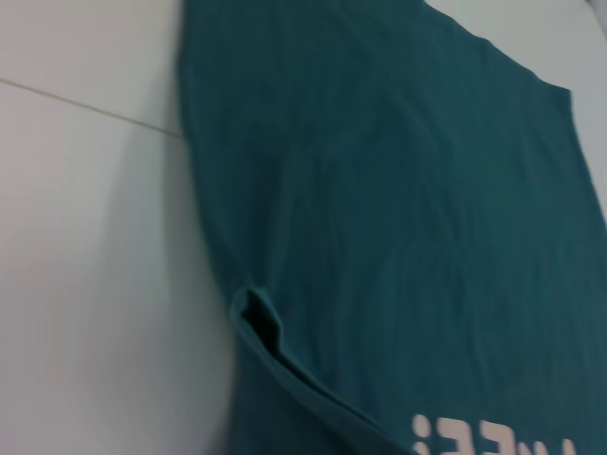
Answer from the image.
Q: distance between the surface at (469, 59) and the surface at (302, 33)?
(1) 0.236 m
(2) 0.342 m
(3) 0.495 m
(1)
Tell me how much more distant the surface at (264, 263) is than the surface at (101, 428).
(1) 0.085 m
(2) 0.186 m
(1)
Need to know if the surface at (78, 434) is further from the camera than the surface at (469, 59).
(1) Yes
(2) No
(2)
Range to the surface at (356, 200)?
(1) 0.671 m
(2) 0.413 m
(2)
